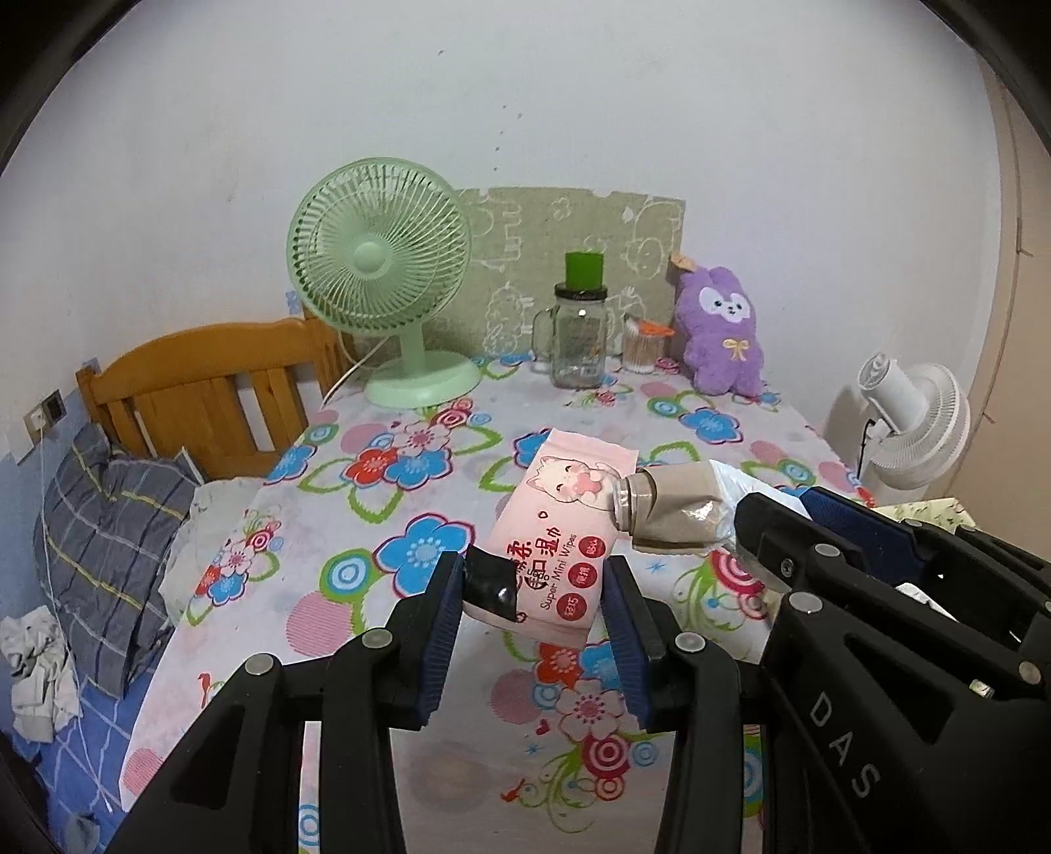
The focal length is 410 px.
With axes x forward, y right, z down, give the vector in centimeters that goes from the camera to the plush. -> (53.2, 27.4, -22.4)
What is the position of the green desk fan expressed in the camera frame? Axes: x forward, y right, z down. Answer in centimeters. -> (35.3, -15.4, -23.2)
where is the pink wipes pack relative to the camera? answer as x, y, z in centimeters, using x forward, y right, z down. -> (12.6, 0.7, 2.4)
